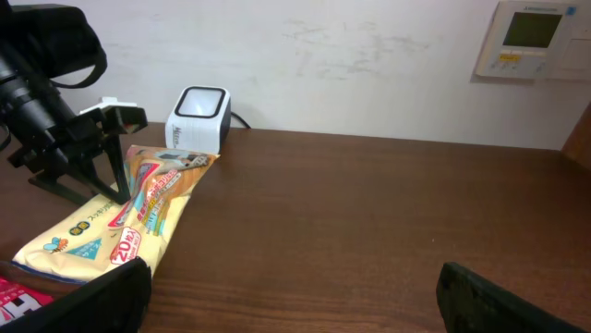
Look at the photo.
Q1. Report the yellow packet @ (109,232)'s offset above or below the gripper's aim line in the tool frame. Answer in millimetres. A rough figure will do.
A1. Move the gripper 115 millimeters down.

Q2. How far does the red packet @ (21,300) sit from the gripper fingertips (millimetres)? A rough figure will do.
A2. Approximately 271 millimeters.

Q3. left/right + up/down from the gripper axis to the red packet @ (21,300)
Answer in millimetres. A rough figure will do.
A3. Move the gripper 218 millimeters left and 126 millimeters down.

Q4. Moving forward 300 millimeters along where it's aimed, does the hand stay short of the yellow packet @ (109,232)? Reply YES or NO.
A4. NO

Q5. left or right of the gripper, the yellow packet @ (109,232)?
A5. From what I can see, left.

